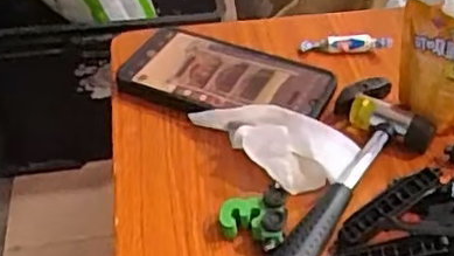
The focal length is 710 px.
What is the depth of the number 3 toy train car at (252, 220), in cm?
44.1
